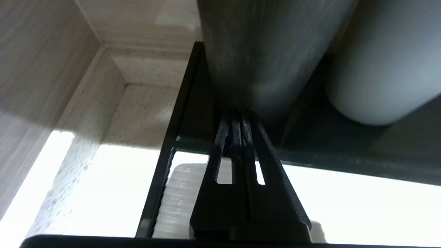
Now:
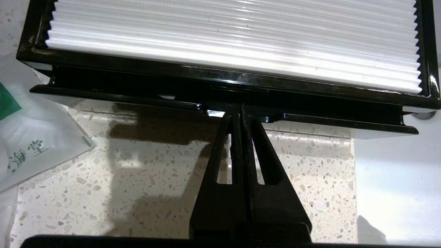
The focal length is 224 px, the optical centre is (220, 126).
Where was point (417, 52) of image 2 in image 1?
out of view
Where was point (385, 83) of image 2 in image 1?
out of view
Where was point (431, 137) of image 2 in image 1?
out of view
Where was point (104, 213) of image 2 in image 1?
out of view
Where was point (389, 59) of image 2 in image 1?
out of view
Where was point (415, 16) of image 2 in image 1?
out of view
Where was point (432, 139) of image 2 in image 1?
out of view
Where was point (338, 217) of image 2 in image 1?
out of view
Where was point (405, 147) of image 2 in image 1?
out of view
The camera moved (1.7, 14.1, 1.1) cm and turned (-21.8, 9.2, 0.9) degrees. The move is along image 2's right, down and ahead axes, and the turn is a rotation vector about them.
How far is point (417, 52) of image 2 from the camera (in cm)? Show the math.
In image 1: out of view, so can't triangulate
Depth: about 12.9 cm
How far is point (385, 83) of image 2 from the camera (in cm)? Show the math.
In image 1: out of view, so can't triangulate
Depth: about 12.1 cm
